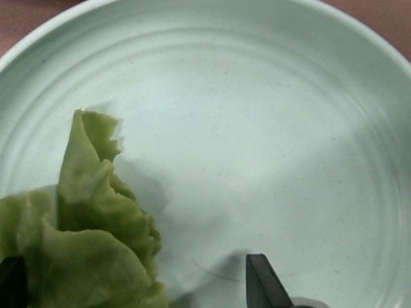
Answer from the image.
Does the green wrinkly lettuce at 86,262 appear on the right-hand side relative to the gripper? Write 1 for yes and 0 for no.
0
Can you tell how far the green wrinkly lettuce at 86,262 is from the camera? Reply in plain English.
12.9 cm or so.
